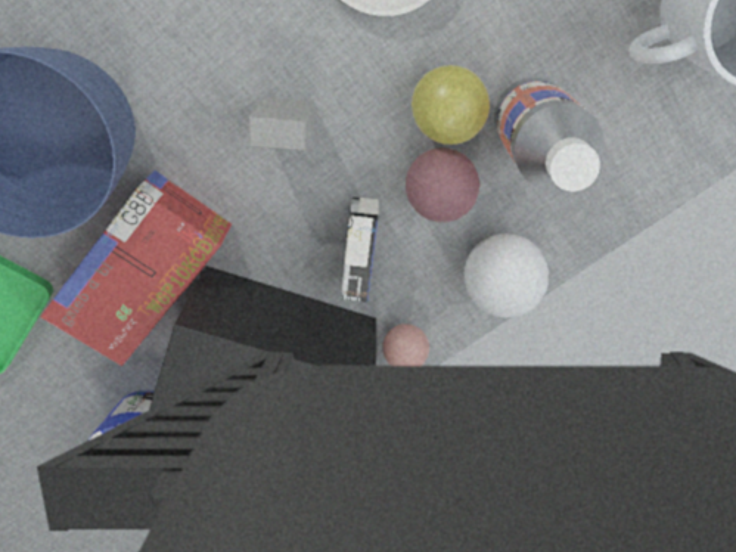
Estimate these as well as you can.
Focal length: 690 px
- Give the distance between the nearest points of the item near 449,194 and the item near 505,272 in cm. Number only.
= 3.0
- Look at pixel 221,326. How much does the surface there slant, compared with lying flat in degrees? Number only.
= 90
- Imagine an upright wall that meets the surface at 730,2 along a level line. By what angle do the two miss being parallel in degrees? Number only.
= 90
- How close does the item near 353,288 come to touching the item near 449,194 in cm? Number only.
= 2.6
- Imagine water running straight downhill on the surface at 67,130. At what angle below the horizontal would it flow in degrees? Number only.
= 0
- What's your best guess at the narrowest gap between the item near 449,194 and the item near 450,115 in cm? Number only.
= 0.6
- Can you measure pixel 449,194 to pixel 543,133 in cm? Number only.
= 9.3
